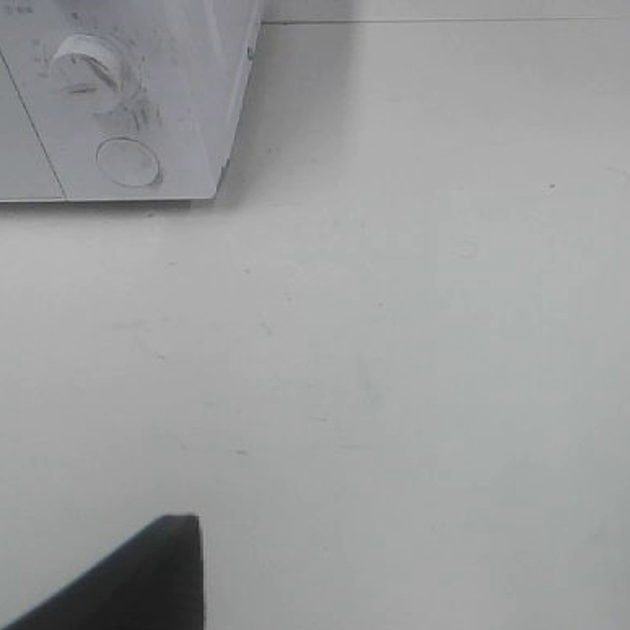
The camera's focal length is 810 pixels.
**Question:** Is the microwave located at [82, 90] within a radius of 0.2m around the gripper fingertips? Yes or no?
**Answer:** No.

